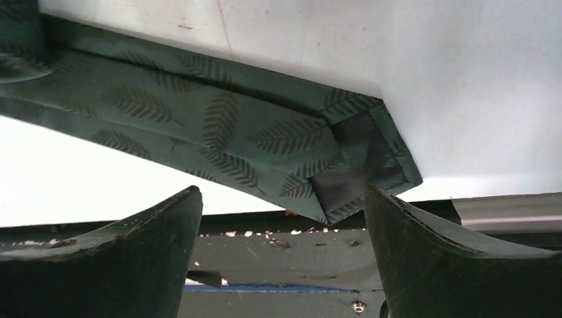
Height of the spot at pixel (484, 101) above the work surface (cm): 0.0
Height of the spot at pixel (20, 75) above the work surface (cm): 1.8
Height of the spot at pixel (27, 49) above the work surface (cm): 1.7
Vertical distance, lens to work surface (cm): 13.4
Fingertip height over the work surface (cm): 1.7
